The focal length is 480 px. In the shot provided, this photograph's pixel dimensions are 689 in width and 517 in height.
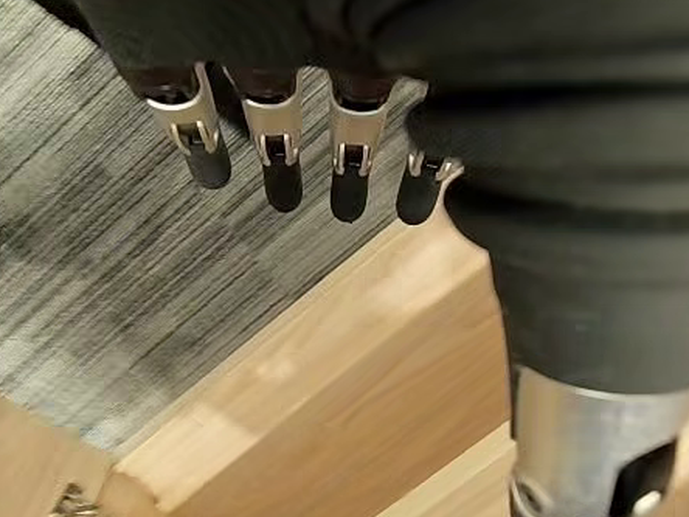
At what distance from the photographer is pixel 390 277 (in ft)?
1.85

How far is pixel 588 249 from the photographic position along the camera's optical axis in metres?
0.05

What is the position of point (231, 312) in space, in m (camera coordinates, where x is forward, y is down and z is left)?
(0.611, 0.070, 0.145)

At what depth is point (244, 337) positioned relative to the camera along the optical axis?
0.62 metres

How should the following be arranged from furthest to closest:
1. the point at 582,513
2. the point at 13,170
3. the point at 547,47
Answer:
the point at 13,170 > the point at 582,513 > the point at 547,47

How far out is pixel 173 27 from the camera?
2.85 inches

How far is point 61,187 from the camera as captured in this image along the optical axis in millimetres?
569

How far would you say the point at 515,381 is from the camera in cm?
7.0

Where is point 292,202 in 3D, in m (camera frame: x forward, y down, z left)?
(0.187, -0.021, 0.020)

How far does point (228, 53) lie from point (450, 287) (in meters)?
0.52

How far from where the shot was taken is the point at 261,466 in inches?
22.95

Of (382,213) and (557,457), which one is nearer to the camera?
(557,457)

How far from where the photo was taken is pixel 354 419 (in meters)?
0.59

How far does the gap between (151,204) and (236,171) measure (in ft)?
0.36

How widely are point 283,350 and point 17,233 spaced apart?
349mm

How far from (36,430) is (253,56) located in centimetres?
64.5

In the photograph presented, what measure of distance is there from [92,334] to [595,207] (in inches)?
25.90

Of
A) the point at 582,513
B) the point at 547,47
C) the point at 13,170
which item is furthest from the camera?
the point at 13,170

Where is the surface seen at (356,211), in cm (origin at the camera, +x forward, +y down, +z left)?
(19.2, -1.7, -0.4)

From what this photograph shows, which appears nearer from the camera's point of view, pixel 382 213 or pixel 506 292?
pixel 506 292

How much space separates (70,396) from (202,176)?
58.5cm

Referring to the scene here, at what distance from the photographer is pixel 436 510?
0.751 feet
